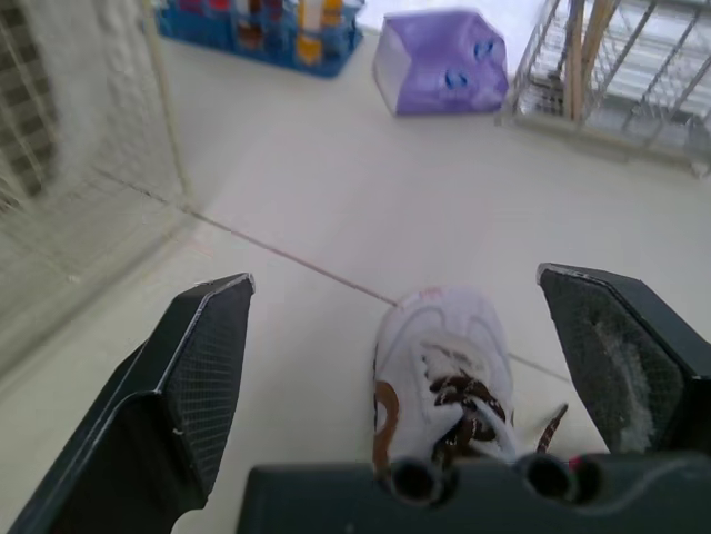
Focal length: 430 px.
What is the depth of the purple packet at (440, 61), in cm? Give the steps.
True span ≈ 13.6 cm
Edges: (372, 64), (505, 60)
Span in the image = √((505 − 372)² + (64 − 60)²) = 133 px
Distance from the camera = focal length × true span / span in the image = 430 × 13.6 / 133 = 44.0 cm
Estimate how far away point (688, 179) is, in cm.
43.5
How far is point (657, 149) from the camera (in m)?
0.422
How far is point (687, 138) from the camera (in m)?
0.422
